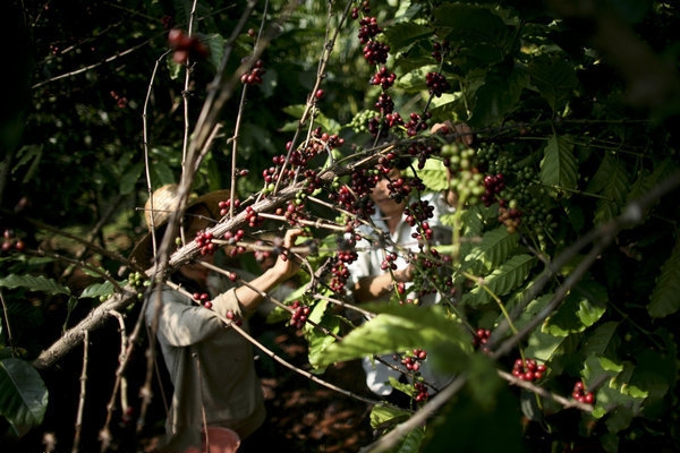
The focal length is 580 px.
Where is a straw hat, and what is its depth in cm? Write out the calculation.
Position in the image: (164, 213)
Opposite edges: (130, 253), (228, 190)
Size in the image = sqrt((228 - 130)^2 + (253 - 190)^2) = 117 px
True size: about 28.8 cm
Depth = focal length * true size / size in the image = 580 * 28.8 / 117 = 142.8 cm
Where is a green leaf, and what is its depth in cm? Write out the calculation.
Position in the image: (399, 333)
Opposite edges: (319, 358), (459, 325)
Size in the image = sqrt((459 - 319)^2 + (358 - 325)^2) = 144 px
True size: about 17.7 cm
Depth = focal length * true size / size in the image = 580 * 17.7 / 144 = 71.3 cm
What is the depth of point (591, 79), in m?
1.018
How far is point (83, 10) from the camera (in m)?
1.779
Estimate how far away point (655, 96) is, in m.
0.564
